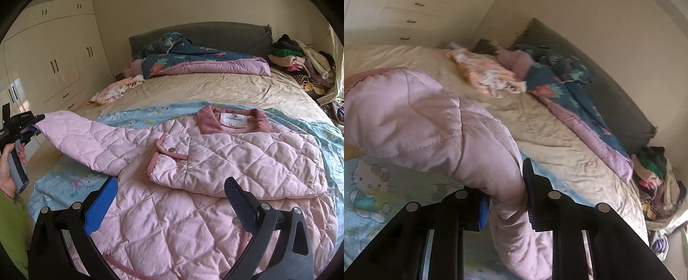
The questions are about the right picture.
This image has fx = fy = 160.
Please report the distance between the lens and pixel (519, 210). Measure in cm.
about 8.9 cm

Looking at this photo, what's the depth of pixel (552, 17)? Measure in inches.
about 65.2 in

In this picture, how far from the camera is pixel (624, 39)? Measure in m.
about 1.458 m

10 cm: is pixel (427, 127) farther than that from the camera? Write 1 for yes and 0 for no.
0

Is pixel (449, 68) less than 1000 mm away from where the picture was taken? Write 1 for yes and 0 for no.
1

